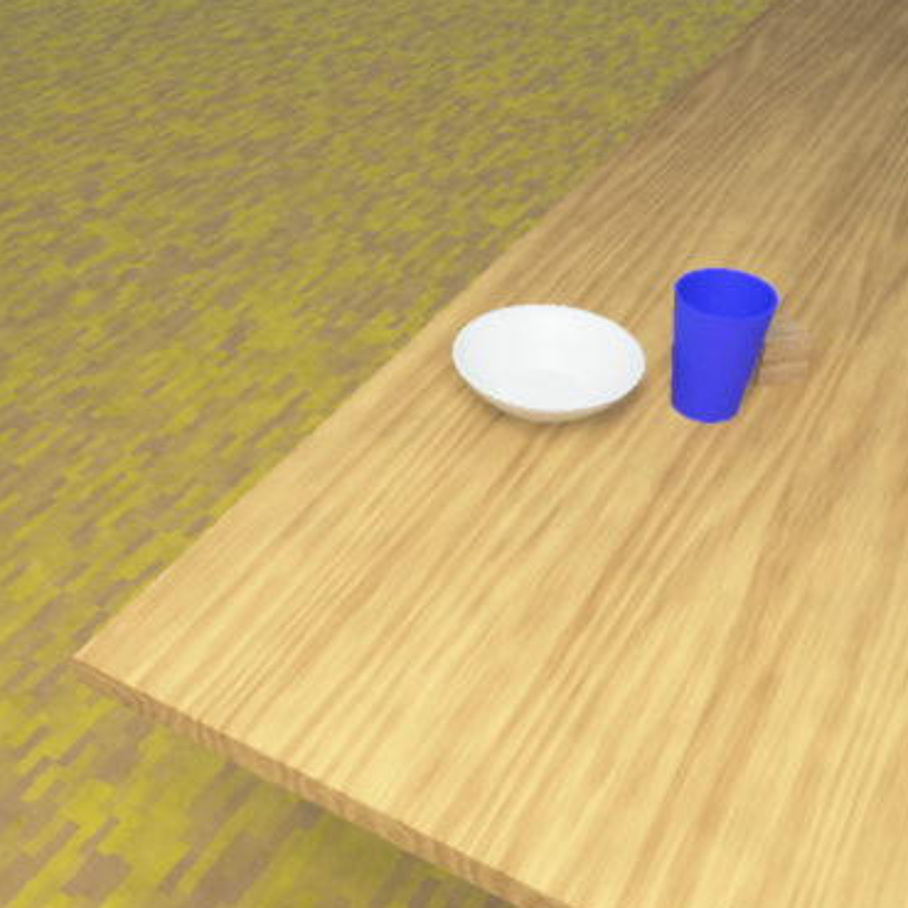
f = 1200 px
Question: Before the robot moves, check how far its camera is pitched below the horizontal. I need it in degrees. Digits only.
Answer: 38

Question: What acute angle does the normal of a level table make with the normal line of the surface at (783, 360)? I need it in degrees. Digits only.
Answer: 90

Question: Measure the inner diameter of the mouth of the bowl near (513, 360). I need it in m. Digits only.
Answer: 0.16

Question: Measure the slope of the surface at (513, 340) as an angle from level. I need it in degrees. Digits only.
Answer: 44

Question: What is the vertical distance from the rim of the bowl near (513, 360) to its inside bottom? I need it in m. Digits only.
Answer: 0.04

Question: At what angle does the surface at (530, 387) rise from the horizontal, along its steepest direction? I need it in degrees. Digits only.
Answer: 0

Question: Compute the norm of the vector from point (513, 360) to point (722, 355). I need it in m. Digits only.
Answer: 0.19

